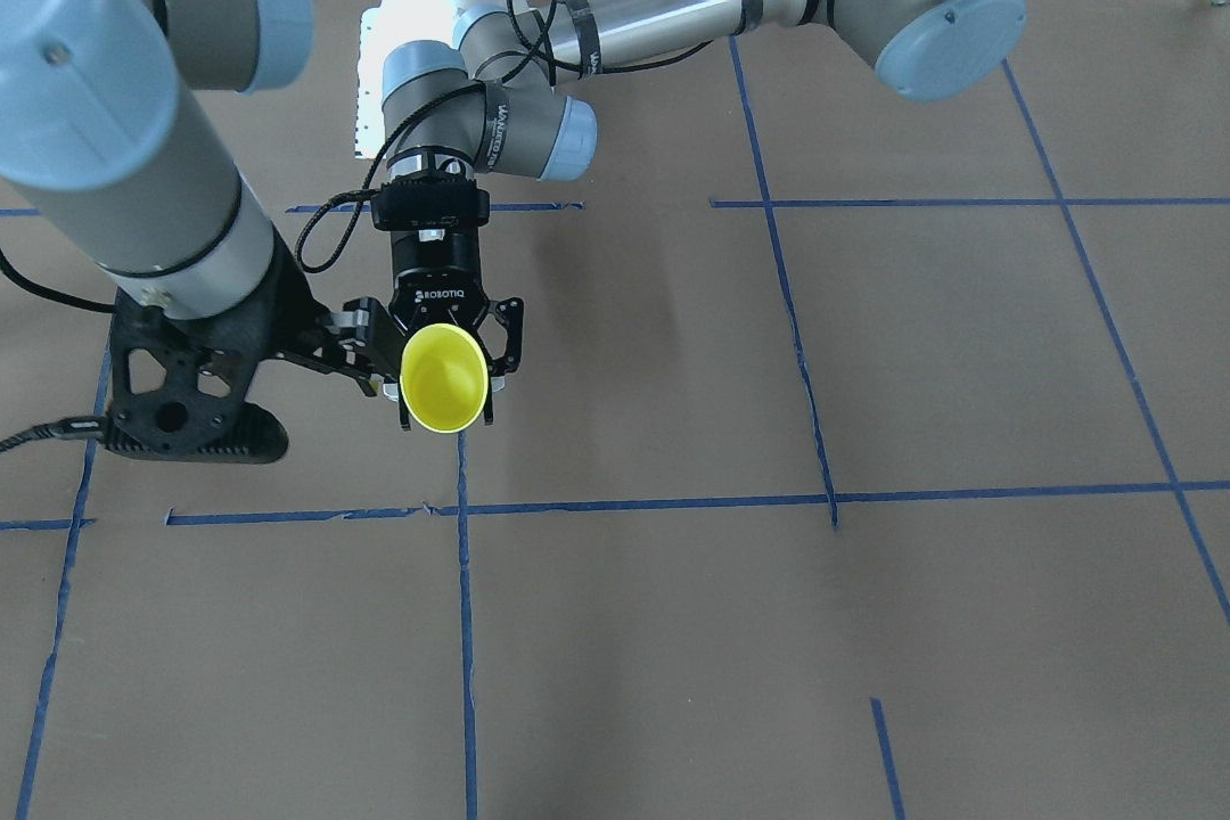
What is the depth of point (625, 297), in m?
0.956
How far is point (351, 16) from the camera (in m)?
1.123
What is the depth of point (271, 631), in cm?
77.7
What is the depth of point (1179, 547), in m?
0.849
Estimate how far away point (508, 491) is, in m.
0.843
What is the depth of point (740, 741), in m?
0.754
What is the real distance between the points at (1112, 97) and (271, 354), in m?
1.292
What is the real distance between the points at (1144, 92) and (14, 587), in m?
1.586
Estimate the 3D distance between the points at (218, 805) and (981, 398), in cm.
92.0
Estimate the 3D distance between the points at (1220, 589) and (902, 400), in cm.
37.0
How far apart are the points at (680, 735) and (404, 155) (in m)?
0.587
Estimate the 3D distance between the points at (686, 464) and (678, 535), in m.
0.084
